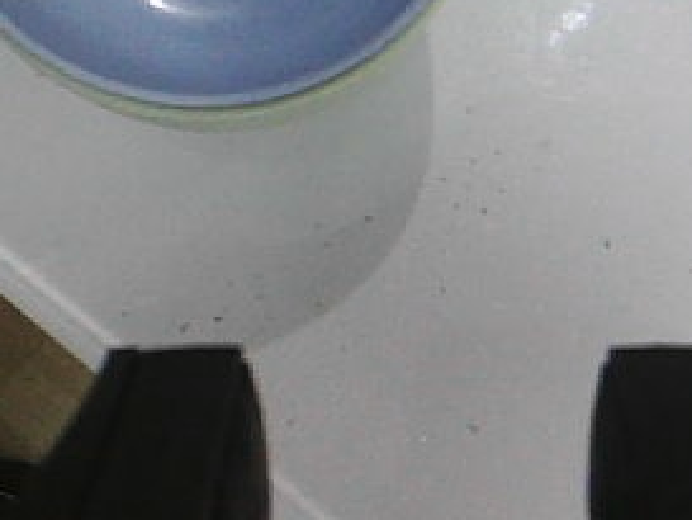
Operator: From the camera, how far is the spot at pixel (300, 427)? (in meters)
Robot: The spot at pixel (300, 427) sits about 0.333 meters away.
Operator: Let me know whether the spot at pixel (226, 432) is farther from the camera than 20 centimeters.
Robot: No.
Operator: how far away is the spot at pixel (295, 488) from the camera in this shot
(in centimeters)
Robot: The camera is 33.0 centimeters from the spot at pixel (295, 488).
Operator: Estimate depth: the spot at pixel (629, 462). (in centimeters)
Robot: I'd say 9.8 centimeters.
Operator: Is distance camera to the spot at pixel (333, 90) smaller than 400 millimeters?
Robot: Yes.
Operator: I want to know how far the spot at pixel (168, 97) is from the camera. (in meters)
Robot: The spot at pixel (168, 97) sits about 0.287 meters away.
